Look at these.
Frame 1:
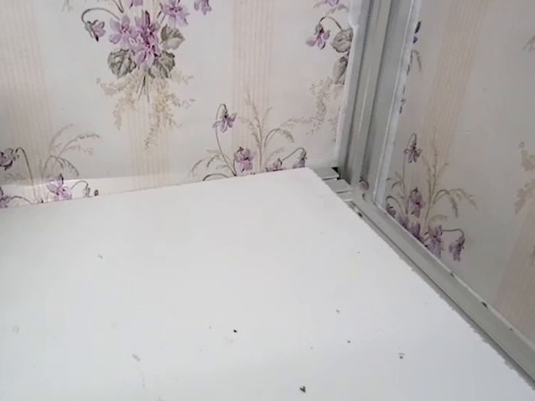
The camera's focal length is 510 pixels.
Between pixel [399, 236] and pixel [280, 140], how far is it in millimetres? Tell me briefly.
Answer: Pixel [280, 140] and pixel [399, 236] sit about 155 mm from each other.
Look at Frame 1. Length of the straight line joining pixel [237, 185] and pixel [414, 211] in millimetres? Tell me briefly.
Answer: The straight-line distance between pixel [237, 185] and pixel [414, 211] is 169 mm.
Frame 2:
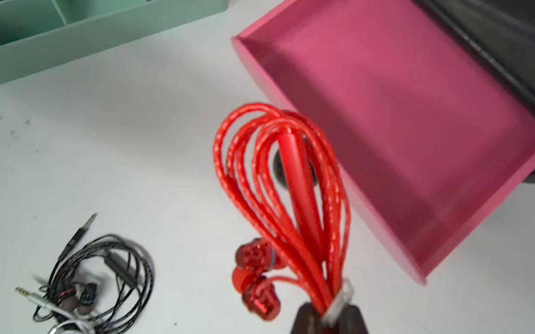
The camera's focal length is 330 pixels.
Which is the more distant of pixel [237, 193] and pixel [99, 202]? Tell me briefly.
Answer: Comparing how far pixel [237, 193] and pixel [99, 202] are from the camera, the farther is pixel [99, 202].
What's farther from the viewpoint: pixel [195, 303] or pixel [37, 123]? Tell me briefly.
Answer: Between pixel [37, 123] and pixel [195, 303], the one that lies farther from the camera is pixel [37, 123].
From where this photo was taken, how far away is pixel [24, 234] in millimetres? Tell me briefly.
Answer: From the viewpoint of this photo, pixel [24, 234] is 340 mm away.
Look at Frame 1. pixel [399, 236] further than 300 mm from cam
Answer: yes
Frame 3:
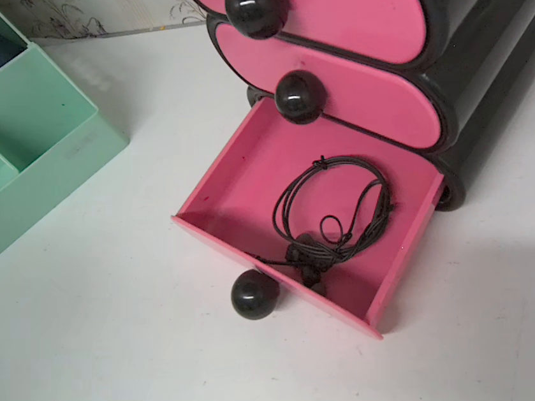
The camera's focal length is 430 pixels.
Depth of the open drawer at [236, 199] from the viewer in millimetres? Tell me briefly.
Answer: The distance from the camera to the open drawer at [236, 199] is 362 mm.
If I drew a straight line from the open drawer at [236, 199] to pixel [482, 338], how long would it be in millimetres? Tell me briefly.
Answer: The 3D distance between the open drawer at [236, 199] and pixel [482, 338] comes to 212 mm.
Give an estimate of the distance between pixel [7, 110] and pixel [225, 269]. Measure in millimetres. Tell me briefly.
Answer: The distance from pixel [7, 110] to pixel [225, 269] is 264 mm.
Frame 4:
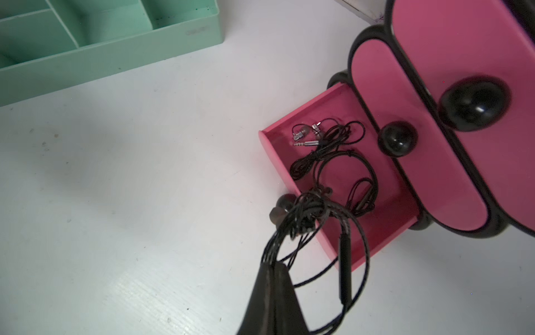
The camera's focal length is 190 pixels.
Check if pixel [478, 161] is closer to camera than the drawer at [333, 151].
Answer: yes
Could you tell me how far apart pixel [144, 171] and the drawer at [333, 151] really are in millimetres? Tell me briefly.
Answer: A string stretched from pixel [144, 171] to the drawer at [333, 151] would measure 235 mm.
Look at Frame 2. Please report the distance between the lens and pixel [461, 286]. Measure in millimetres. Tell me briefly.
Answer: Looking through the camera, pixel [461, 286] is about 287 mm away.
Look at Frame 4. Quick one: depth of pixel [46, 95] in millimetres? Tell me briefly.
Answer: Relative to the camera, pixel [46, 95] sits at a depth of 232 mm.
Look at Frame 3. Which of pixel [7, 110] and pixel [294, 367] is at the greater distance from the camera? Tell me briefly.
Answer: Of the pair pixel [7, 110] and pixel [294, 367], the one farther out is pixel [7, 110].
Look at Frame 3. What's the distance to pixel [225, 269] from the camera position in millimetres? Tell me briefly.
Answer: The estimated depth of pixel [225, 269] from the camera is 343 mm.
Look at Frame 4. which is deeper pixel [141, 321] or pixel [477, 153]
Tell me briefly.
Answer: Of pixel [141, 321] and pixel [477, 153], the more remote from the camera is pixel [141, 321].
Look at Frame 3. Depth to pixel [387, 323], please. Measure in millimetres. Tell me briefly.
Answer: The range from the camera to pixel [387, 323] is 263 mm.
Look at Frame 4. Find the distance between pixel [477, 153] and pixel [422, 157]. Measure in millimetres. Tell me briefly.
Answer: The Euclidean distance from pixel [477, 153] to pixel [422, 157] measures 38 mm.
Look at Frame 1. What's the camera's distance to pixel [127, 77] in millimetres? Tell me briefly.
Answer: The distance from the camera to pixel [127, 77] is 468 mm.
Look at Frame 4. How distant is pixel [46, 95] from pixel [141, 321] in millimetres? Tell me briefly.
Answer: In the real scene, pixel [141, 321] and pixel [46, 95] are separated by 275 mm, point to point.
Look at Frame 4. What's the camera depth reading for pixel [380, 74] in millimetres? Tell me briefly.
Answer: The range from the camera to pixel [380, 74] is 171 mm.
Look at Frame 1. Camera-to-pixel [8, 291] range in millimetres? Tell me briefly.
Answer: In camera coordinates, pixel [8, 291] has a depth of 323 mm.
